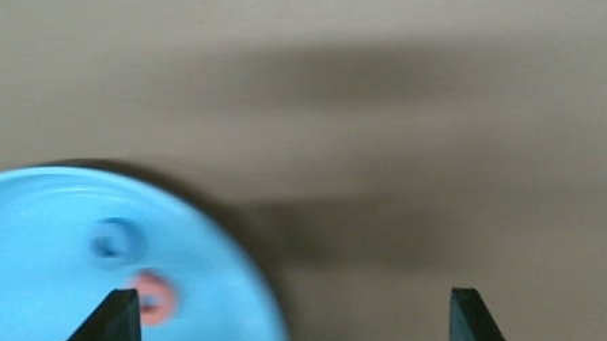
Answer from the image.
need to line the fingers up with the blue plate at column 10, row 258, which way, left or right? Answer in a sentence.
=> The blue plate at column 10, row 258 lies to the gripper's left.
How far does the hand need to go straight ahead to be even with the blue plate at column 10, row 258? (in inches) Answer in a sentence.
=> The axial distance from the jaws to the blue plate at column 10, row 258 is 3.6 in.
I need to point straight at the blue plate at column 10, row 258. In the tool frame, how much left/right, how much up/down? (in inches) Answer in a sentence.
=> The alignment correction needed for the blue plate at column 10, row 258 in the gripper frame is 5.9 in left and 1.0 in down.
